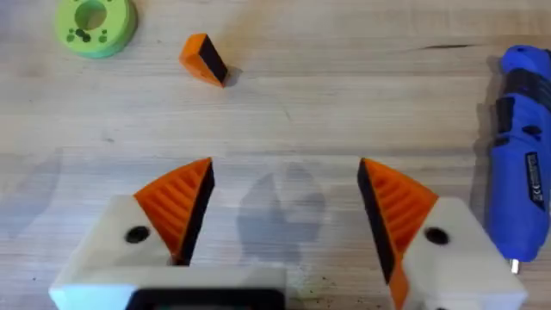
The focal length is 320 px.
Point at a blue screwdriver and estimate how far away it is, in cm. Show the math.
Location: (523, 198)
Endpoints: (514, 259), (528, 46)
Apparent size = sqrt((528 - 514)^2 + (259 - 46)^2) = 213 px
Real size: about 20.3 cm
Distance = focal length * real size / apparent size = 320 * 20.3 / 213 = 30.5 cm
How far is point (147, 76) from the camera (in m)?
0.363
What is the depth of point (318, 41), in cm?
35.5
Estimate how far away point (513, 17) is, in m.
0.343
